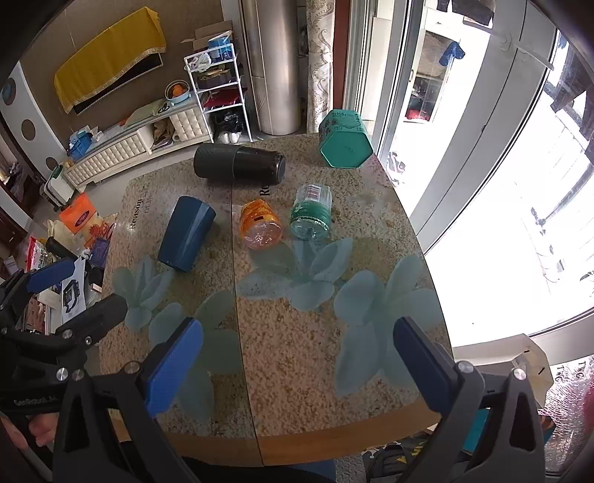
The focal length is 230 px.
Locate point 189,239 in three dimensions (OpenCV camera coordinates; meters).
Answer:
(-0.180, -0.023, 0.342)

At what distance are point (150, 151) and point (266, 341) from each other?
2098mm

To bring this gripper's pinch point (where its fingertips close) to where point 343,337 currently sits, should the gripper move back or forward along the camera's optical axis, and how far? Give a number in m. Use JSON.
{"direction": "forward", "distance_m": 0.187}

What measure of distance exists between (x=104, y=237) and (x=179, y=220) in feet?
2.71

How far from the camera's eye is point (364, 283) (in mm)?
351

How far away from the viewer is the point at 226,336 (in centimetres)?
32.2

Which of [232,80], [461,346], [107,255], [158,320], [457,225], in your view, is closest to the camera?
[158,320]

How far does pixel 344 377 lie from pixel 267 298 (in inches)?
6.60

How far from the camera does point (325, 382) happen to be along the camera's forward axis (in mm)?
288

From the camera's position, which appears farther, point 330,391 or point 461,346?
point 461,346

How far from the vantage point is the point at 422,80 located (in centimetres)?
119.4

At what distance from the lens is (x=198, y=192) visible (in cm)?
45.0

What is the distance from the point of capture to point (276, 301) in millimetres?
344

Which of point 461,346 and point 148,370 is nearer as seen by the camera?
point 148,370

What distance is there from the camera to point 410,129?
1589 millimetres

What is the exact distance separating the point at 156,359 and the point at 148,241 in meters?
0.42

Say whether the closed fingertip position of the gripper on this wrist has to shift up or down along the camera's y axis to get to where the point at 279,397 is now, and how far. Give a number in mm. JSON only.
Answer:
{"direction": "down", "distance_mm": 171}

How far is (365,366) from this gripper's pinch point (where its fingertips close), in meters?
0.23

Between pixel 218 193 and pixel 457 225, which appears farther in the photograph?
pixel 457 225

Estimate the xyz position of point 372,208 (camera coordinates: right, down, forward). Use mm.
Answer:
(140, -83, 413)

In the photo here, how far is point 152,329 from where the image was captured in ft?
1.06

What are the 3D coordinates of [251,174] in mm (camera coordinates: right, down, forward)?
(-89, -145, 401)

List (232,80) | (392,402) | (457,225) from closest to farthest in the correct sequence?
(392,402), (457,225), (232,80)

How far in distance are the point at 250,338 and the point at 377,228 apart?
284 millimetres

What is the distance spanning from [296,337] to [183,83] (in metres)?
1.95

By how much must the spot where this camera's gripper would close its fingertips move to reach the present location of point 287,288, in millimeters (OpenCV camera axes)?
(-19, 19, 224)

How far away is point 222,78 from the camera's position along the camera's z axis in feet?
3.67
